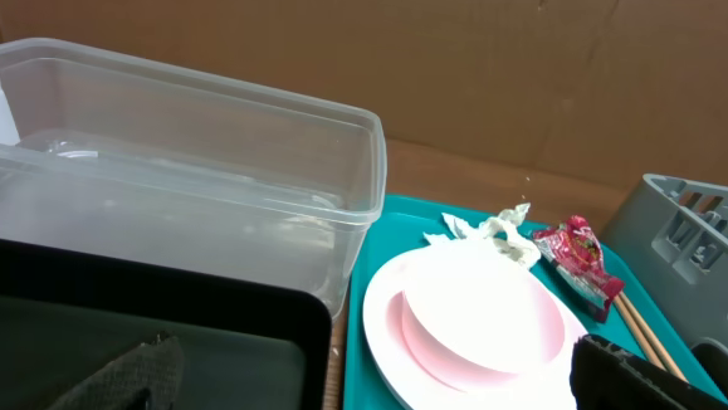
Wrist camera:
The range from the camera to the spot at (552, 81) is 572 millimeters.
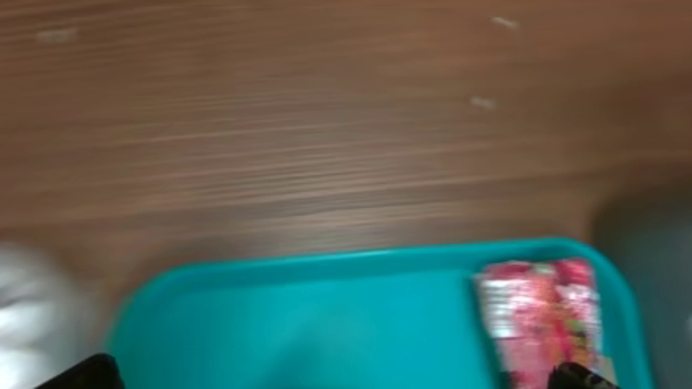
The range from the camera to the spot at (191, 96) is 316 millimeters.
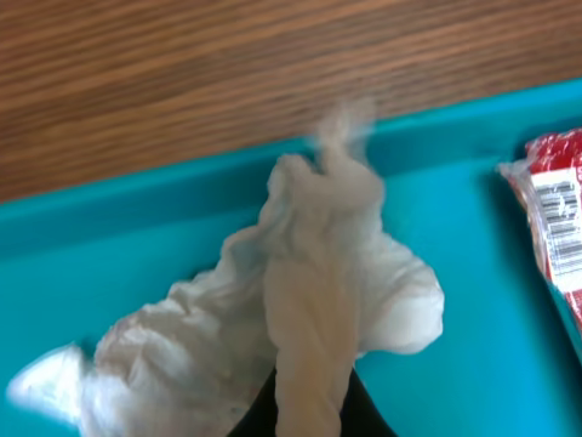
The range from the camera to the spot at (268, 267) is 101 millimeters.
